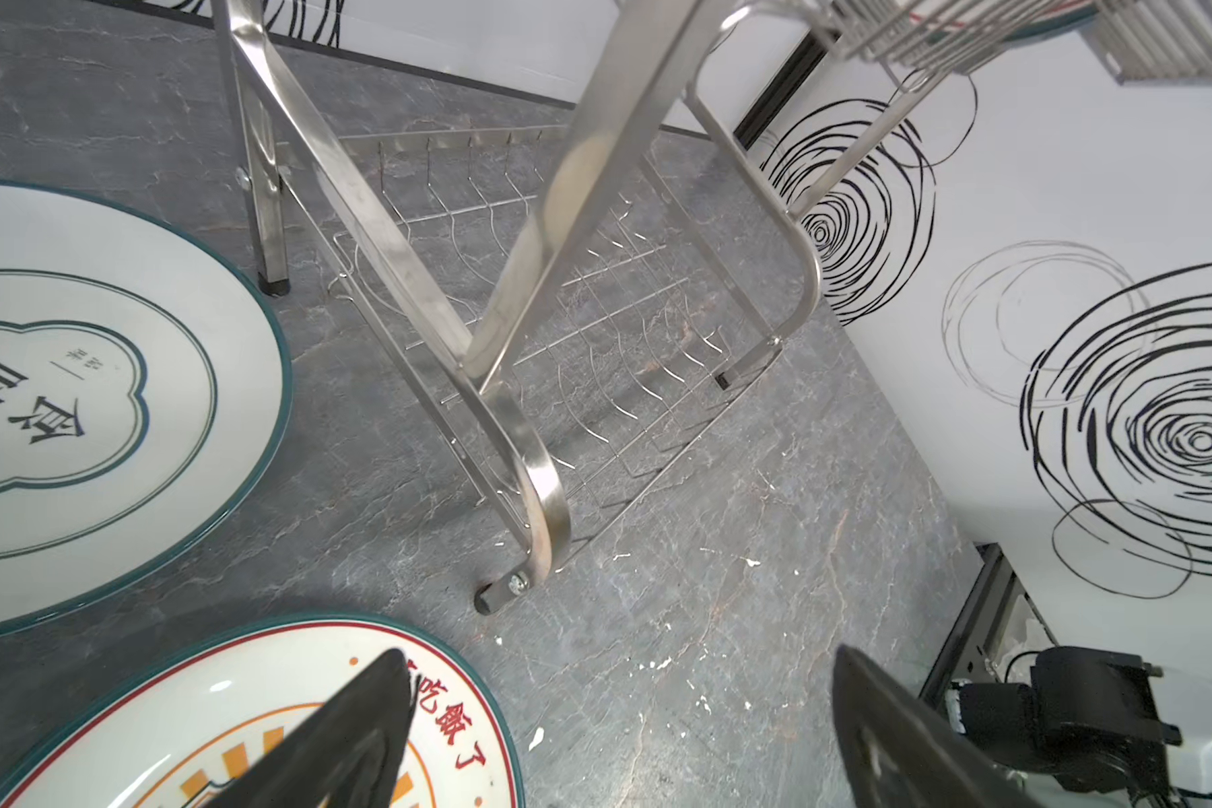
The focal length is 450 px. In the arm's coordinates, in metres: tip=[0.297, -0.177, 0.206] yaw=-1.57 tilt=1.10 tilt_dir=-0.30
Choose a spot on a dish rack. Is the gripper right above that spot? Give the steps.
Dish rack: at (491, 304)
Going straight down, the gripper lands at: (438, 693)
Offset right in the image ≈ -0.037 m (measured in the arm's xy plane; from this camera angle, the point appears right of the landing spot)
Offset up in the image ≈ 0.086 m
Image right, in the arm's axes = (cos(yaw), sin(yaw)) = (cos(-1.57), sin(-1.57)) = (0.001, -1.000)
Image up, in the arm's axes = (-sin(yaw), cos(yaw)) = (1.000, 0.001)
Move = offset right · image right + offset up · image up = -0.037 · (0.001, -1.000) + 0.086 · (1.000, 0.001) = (0.086, 0.037) m
Goal = tip + move = (0.297, -0.177) + (0.086, 0.037) = (0.383, -0.140) m
Length of the move = √(0.086² + 0.037²) = 0.094 m
Lined up (within 0.02 m)? 0.094 ≥ 0.02, so no
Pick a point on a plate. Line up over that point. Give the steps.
Plate: at (137, 372)
Going straight down, the gripper lands at: (438, 693)
Offset right in the image ≈ -0.170 m
Offset up in the image ≈ 0.130 m
Image right, in the arm's axes = (cos(yaw), sin(yaw)) = (cos(-1.57), sin(-1.57)) = (0.001, -1.000)
Image up, in the arm's axes = (-sin(yaw), cos(yaw)) = (1.000, 0.001)
Move = offset right · image right + offset up · image up = -0.170 · (0.001, -1.000) + 0.130 · (1.000, 0.001) = (0.130, 0.170) m
Goal = tip + move = (0.297, -0.177) + (0.130, 0.170) = (0.427, -0.007) m
Length of the move = √(0.130² + 0.170²) = 0.214 m
Lined up before moving (within 0.02 m)? 0.214 ≥ 0.02, so no
